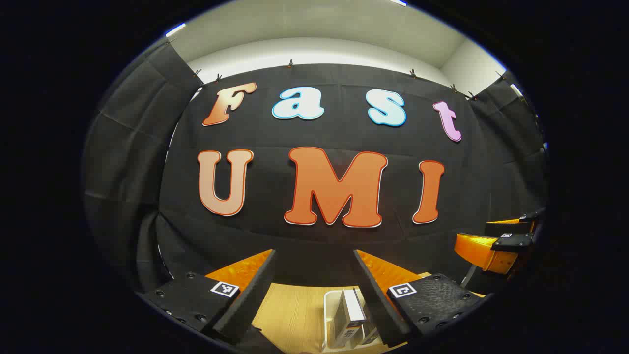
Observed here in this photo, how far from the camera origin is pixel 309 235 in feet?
1.856

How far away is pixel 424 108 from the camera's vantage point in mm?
551

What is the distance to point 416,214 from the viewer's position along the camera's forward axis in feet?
1.742

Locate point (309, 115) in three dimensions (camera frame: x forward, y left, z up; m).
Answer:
(0.592, 0.018, 0.299)

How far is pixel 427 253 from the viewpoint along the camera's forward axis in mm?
557

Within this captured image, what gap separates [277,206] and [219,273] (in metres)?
0.494

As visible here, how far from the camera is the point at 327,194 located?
0.556 m

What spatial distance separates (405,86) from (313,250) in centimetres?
97.6

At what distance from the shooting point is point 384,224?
0.566m

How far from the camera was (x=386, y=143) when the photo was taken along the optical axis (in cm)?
57.1

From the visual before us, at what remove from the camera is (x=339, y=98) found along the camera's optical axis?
0.592 meters

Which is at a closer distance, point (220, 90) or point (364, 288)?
point (364, 288)

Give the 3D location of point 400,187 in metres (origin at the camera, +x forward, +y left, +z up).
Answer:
(0.551, -0.342, -0.030)

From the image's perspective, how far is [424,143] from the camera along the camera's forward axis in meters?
0.547

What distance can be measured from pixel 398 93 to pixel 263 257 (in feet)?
2.758

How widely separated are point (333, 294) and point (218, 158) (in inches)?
28.12

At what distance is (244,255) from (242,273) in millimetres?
629

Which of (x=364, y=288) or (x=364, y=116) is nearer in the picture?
(x=364, y=288)

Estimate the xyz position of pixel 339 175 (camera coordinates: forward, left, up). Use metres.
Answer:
(0.563, -0.092, 0.021)

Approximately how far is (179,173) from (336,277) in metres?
0.960
